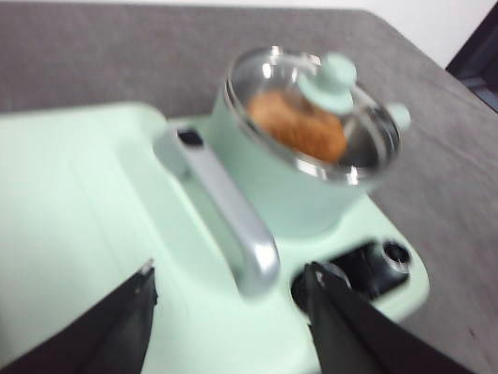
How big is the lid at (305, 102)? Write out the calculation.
Real size ≈ 15.1 cm
Edge pixels: (239, 58), (392, 160)
Apparent size = √((392 - 239)² + (160 - 58)²) = 184 px
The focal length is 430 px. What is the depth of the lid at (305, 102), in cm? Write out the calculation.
Depth = focal length · real size / apparent size = 430 · 15.1 / 184 = 35.3 cm
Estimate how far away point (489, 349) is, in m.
0.436
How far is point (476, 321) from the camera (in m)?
0.456
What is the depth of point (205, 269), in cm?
28.1
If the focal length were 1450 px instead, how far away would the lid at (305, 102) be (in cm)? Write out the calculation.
Depth = focal length · real size / apparent size = 1450 · 15.1 / 184 = 119.0 cm
